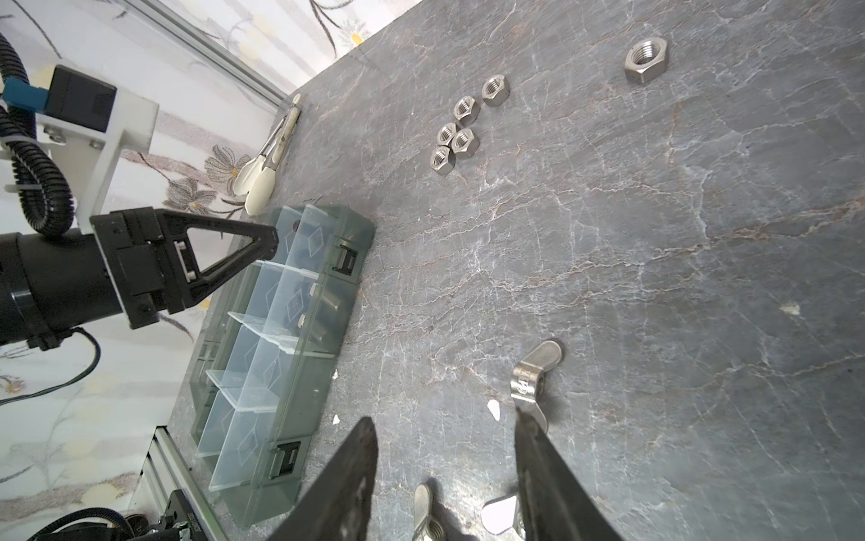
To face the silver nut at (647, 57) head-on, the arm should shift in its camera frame up.
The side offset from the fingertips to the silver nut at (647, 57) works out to 0.145 m to the right.
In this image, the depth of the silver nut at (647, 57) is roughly 0.214 m.
